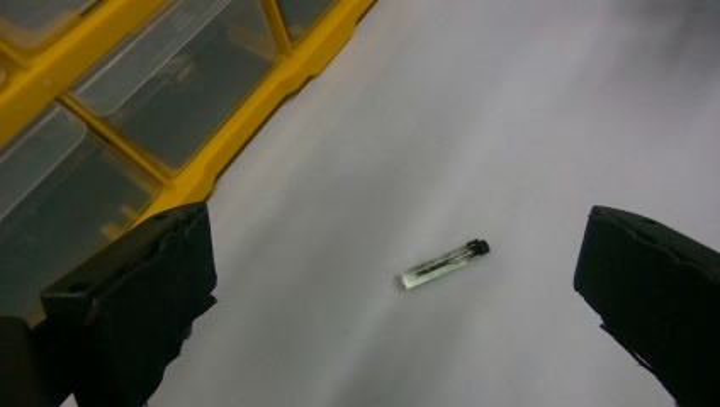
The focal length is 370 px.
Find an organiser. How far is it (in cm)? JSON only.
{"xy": [165, 87], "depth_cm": 19.4}
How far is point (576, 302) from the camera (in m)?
0.19
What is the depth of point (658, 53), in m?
0.26
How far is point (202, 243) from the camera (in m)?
0.08
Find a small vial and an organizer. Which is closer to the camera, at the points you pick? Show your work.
Small vial: pixel (445, 263), depth ≈ 20.5 cm
Organizer: pixel (33, 19), depth ≈ 13.6 cm
Compare the depths: 13.6 < 20.5
Closer to the camera: organizer
